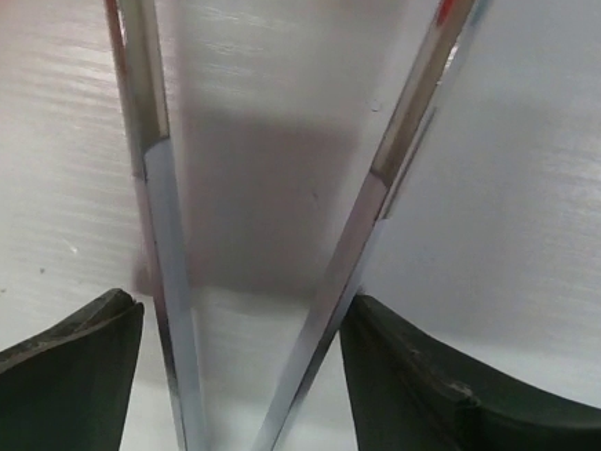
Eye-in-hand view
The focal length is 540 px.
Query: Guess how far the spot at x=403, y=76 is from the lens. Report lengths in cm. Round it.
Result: 12 centimetres
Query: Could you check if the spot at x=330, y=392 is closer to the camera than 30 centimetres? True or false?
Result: True
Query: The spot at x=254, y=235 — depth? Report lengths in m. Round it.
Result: 0.14 metres
